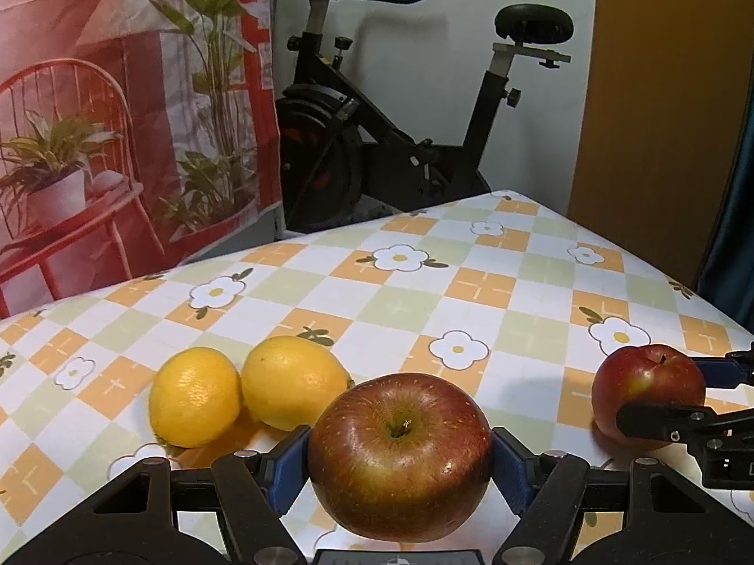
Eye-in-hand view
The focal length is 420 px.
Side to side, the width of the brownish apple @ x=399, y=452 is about 2.3 inches.
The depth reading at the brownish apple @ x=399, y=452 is 4.7 inches.
